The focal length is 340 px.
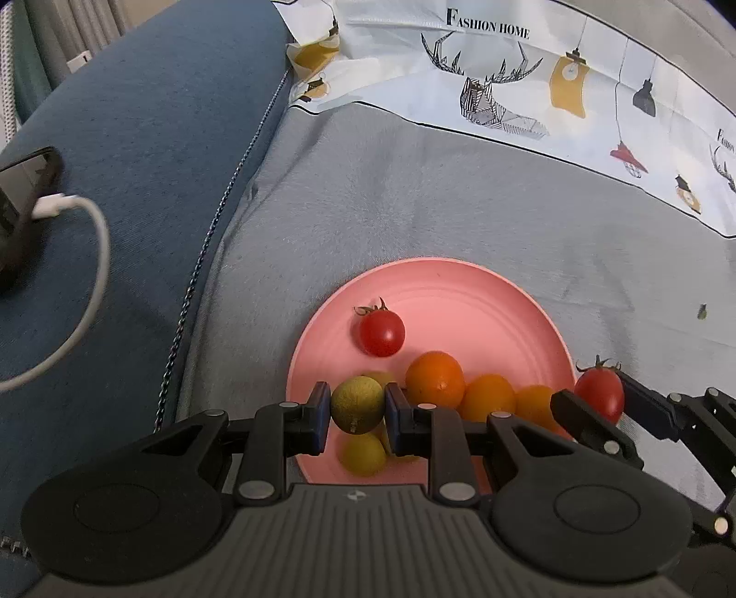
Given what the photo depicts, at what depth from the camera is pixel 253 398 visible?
8.08 inches

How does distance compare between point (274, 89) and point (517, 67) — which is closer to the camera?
point (274, 89)

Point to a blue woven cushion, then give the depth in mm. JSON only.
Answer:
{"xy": [138, 138], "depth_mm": 157}

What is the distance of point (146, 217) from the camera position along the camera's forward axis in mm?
162

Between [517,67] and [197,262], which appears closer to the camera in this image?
[197,262]

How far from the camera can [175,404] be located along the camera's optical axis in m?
0.196

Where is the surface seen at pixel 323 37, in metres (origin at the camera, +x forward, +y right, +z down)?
(0.320, -0.044, -0.328)

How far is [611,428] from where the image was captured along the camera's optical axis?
108mm

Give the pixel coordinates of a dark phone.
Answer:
[19, 216]

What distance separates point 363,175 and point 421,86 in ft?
0.653

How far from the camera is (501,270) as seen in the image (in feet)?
0.908

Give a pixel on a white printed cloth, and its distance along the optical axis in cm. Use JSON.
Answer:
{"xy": [506, 78], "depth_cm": 38.3}

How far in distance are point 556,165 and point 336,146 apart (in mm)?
264

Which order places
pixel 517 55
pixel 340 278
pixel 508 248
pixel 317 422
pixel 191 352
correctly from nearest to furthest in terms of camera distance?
pixel 317 422 < pixel 191 352 < pixel 340 278 < pixel 508 248 < pixel 517 55

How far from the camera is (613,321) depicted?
25.5 cm

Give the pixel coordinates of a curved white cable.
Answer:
[104, 257]

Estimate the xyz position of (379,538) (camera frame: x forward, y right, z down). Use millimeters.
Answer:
(48, 3, 38)

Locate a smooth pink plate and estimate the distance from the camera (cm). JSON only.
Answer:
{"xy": [437, 295], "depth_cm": 24.6}

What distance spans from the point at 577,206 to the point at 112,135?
1.397ft

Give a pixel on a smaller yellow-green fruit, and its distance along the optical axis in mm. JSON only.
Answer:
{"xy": [361, 453], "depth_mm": 189}

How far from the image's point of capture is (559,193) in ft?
1.052

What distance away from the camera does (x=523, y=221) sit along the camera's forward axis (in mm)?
301

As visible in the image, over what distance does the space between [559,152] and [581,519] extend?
44.4 cm
